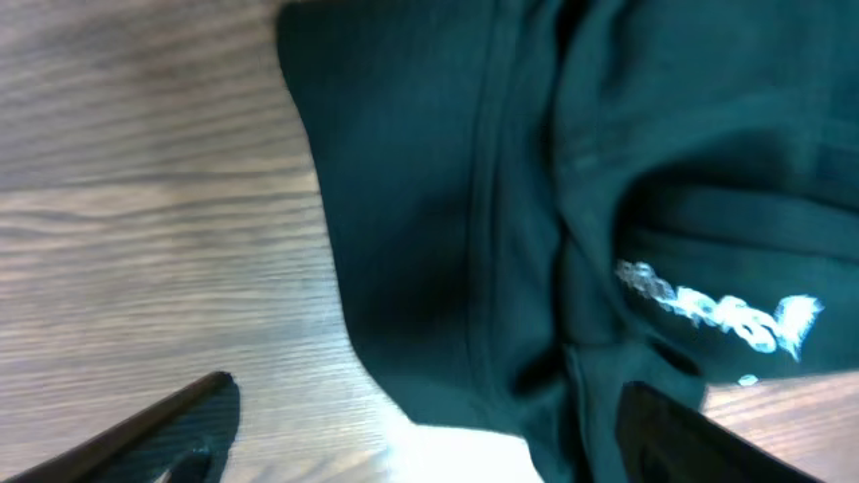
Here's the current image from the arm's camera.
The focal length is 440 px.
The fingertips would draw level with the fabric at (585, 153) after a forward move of 5.6 cm.
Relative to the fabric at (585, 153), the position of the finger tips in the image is lower.
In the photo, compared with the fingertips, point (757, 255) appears higher.
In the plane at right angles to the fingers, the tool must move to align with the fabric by 4.6 cm right and 3.9 cm up.
